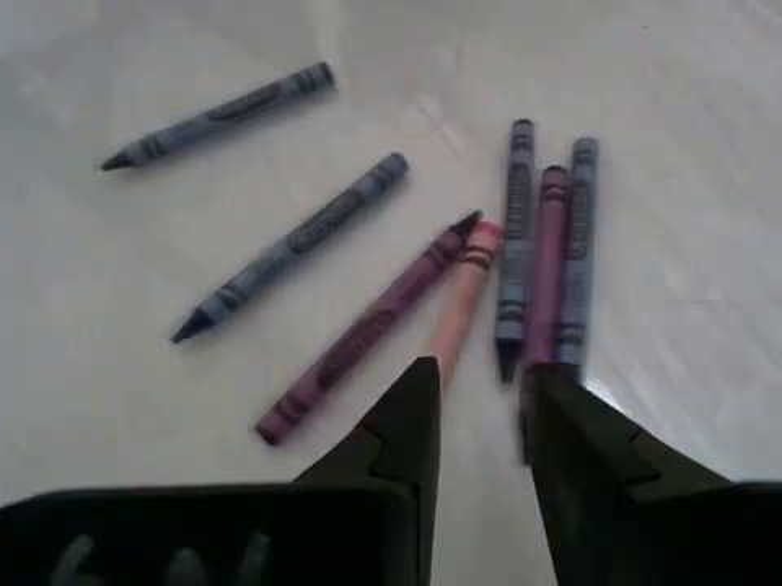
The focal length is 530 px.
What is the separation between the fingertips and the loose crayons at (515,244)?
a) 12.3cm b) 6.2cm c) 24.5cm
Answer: b
